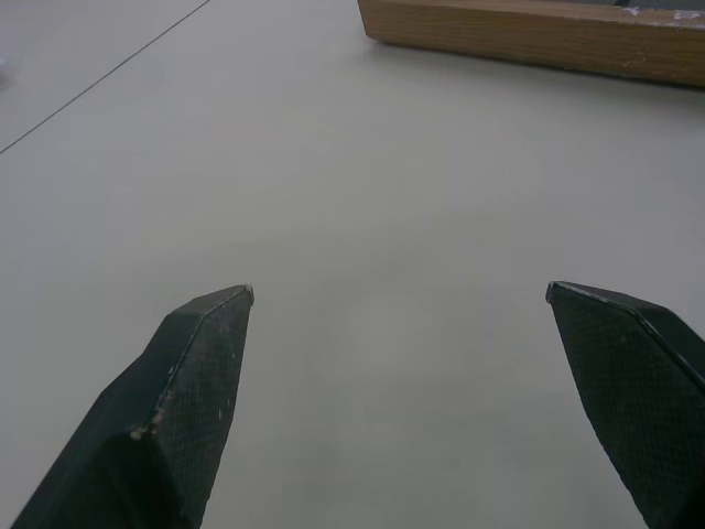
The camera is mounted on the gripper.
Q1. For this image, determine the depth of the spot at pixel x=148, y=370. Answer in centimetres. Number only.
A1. 6.2

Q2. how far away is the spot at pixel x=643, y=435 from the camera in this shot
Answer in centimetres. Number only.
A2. 6.8

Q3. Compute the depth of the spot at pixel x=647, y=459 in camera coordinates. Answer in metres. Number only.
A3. 0.067

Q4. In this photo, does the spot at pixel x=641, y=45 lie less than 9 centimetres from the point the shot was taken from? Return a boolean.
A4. false

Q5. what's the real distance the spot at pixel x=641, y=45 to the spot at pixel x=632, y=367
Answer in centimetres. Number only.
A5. 14.9

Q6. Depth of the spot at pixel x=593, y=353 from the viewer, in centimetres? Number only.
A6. 8.2

